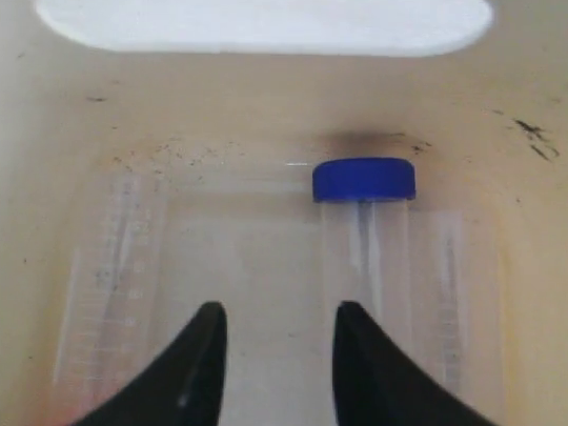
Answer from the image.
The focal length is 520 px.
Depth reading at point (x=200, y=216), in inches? 7.6
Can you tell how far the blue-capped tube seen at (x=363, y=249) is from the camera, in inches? 7.5
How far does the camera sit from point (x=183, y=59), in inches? 4.4
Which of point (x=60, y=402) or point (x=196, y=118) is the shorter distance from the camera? point (x=196, y=118)
